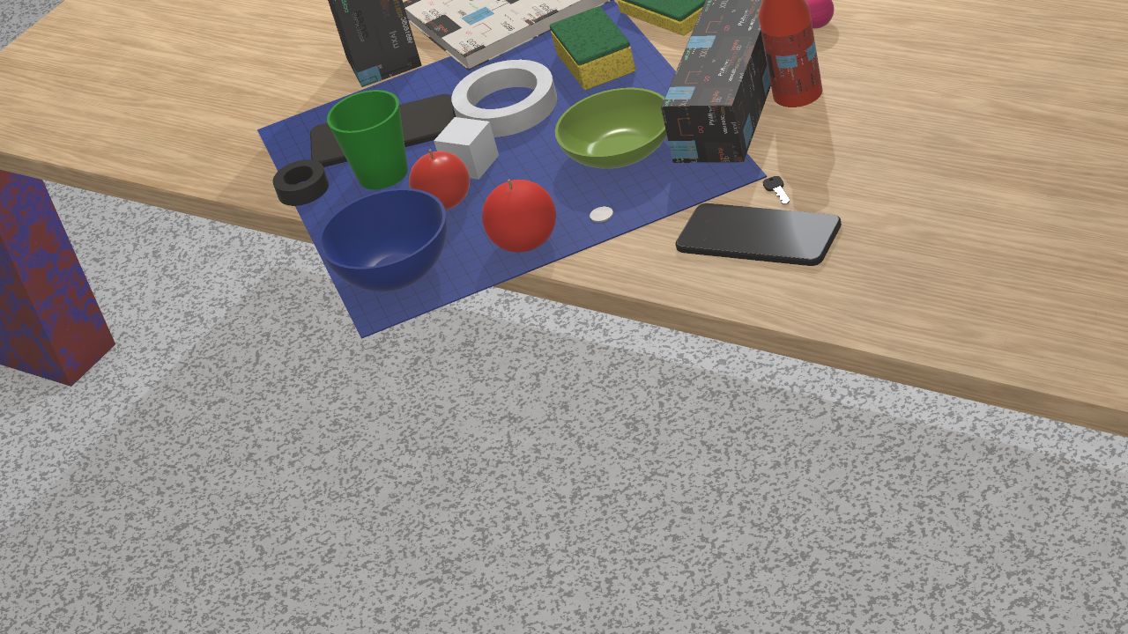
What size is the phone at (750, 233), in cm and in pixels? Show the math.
Real size: about 14.5 cm
Edge pixels: (684, 227), (832, 241)
Size in pixels = sqrt((832 - 684)^2 + (241 - 227)^2) = 149 px
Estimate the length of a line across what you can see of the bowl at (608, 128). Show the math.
Real size: about 11.0 cm
Edge pixels: (555, 132), (664, 125)
Size in pixels = sqrt((664 - 555)^2 + (132 - 125)^2) = 109 px
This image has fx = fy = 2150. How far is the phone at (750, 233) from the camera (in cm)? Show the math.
Depth = focal length * real size / size in pixels = 2150 * 14.5 / 149 = 209.2 cm
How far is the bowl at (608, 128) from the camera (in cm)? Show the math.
Depth = focal length * real size / size in pixels = 2150 * 11.0 / 109 = 217.0 cm
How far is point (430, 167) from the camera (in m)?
2.112
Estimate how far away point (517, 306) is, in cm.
335.3
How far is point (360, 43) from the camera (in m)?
2.337
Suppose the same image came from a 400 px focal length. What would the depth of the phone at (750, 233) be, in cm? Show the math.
Depth = focal length * real size / size in pixels = 400 * 14.5 / 149 = 38.9 cm
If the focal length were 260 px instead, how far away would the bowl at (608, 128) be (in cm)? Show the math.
Depth = focal length * real size / size in pixels = 260 * 11.0 / 109 = 26.2 cm
